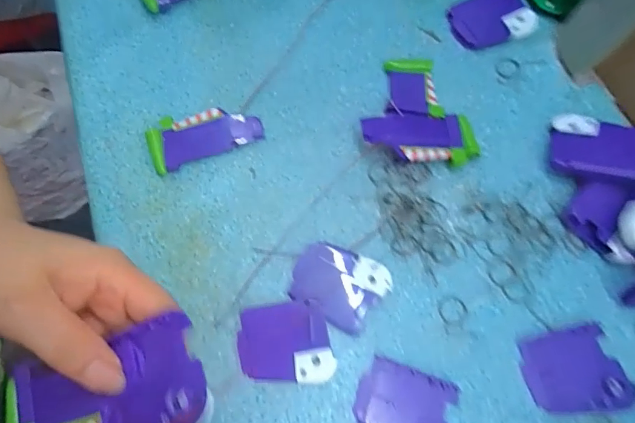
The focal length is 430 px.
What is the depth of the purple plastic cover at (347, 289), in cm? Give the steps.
Endpoints: (298, 256), (373, 305)
Real size: about 6.2 cm
Size in pixels = sqrt((373 - 298)^2 + (305 - 256)^2) = 90 px
Depth = focal length * real size / size in pixels = 430 * 6.2 / 90 = 29.6 cm
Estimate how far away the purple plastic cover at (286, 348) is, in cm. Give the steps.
Endpoints: (236, 342), (330, 342)
Real size: about 6.3 cm
Size in pixels = 330 - 236 = 94 px
Depth = focal length * real size / size in pixels = 430 * 6.3 / 94 = 28.8 cm
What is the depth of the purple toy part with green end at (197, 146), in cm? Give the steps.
Endpoints: (150, 158), (259, 119)
Real size: about 9.2 cm
Size in pixels = sqrt((259 - 150)^2 + (158 - 119)^2) = 116 px
Depth = focal length * real size / size in pixels = 430 * 9.2 / 116 = 34.1 cm
